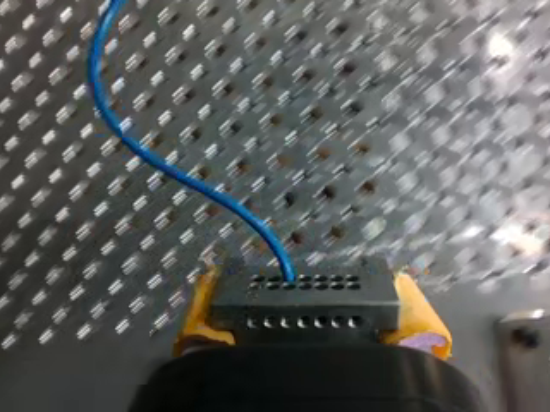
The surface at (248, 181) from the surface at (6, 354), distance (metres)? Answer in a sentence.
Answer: Taking depth into account, the surface at (248, 181) and the surface at (6, 354) are 0.150 m apart.
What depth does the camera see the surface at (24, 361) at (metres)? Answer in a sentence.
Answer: By my estimate, the surface at (24, 361) is 0.263 m from the camera.
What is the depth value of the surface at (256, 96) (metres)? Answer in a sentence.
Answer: The estimated depth of the surface at (256, 96) from the camera is 0.253 m.
